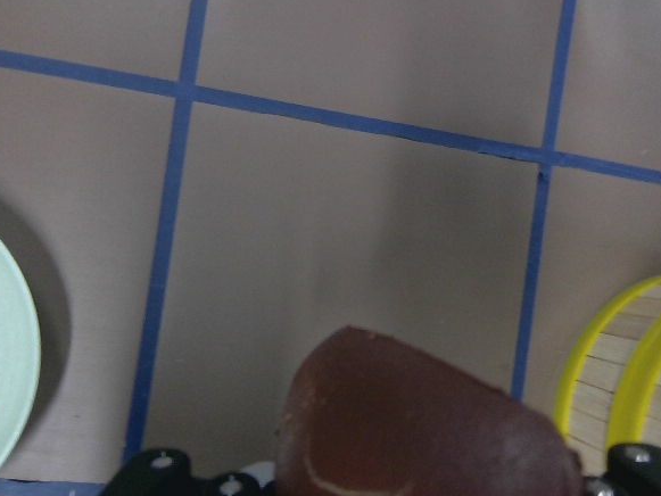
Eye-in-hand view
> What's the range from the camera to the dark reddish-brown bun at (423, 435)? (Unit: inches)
4.7
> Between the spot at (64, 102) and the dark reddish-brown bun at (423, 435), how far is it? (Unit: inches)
11.3
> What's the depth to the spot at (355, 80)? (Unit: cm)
33.9
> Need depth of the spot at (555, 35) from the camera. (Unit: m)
0.366
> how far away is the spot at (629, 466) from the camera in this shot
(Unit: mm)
112
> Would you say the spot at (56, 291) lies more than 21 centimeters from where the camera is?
Yes
